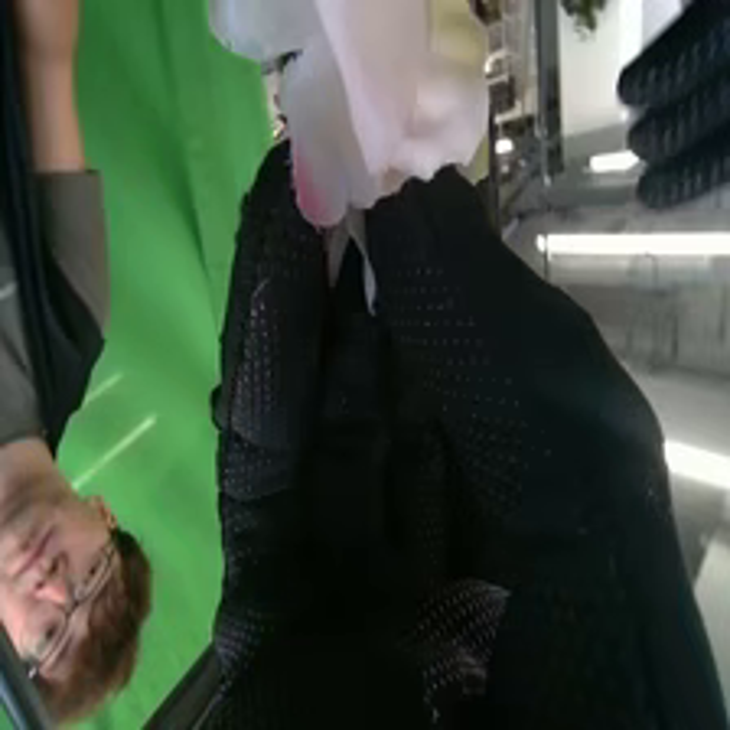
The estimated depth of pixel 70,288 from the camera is 0.615 m.
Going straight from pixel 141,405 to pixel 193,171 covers 0.436 m.
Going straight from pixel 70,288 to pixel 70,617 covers 0.315 m.
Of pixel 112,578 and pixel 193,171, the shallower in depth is pixel 112,578.
